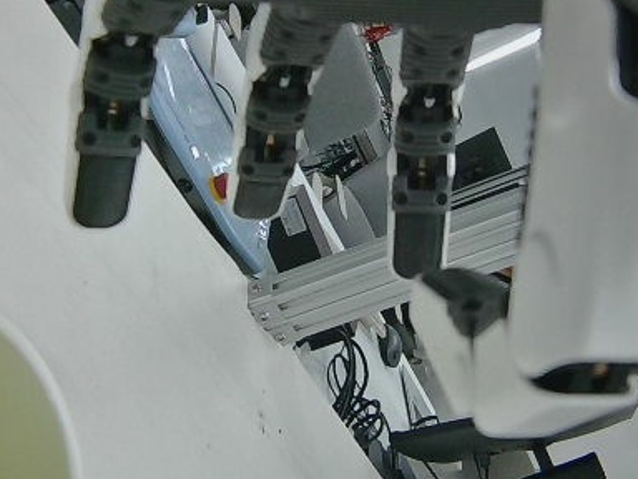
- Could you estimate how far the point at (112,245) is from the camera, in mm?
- I'd estimate 503 mm.
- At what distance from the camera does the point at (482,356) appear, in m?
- Maybe 0.099 m.
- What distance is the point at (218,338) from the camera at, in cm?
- Roughly 62.7 cm.
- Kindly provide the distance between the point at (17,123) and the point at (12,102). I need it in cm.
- About 1.4 cm.
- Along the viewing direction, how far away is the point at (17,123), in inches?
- Close to 17.5 in.
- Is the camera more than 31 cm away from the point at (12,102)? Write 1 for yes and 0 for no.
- 1
